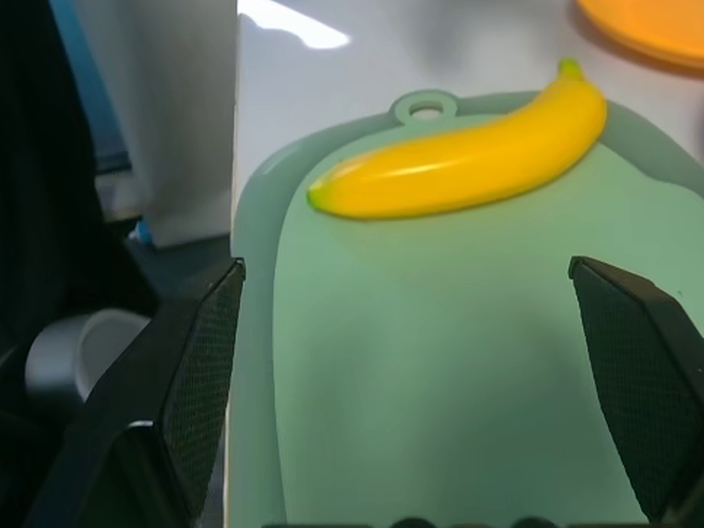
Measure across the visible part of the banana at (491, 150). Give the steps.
Actual size ≈ 13.9 cm
Opposite edges: (347, 217), (604, 98)
Size in pixels = √((604 − 347)² + (217 − 98)²) = 283 px
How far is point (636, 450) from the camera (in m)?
0.097
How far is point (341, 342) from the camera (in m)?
0.231
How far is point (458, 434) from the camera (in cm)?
19.8
